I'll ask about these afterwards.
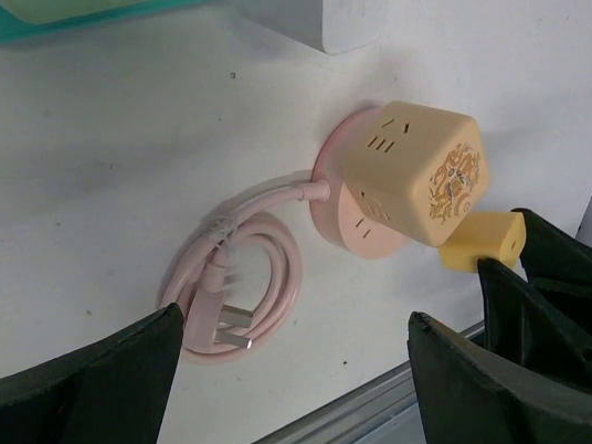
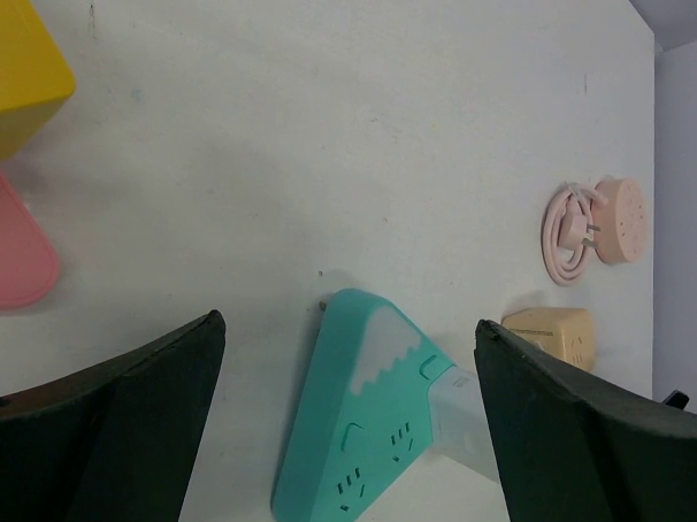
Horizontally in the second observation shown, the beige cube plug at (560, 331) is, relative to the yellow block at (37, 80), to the right.
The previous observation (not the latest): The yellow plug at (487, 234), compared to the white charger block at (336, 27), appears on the right side in the image.
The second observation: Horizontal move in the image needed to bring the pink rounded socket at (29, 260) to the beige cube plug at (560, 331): right.
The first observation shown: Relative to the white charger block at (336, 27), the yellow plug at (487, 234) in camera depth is farther.
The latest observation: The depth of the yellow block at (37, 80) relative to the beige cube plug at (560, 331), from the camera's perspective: closer.
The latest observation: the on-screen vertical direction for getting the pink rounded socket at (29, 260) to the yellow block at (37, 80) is up
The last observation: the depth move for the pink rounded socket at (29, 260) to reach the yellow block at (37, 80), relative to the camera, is closer
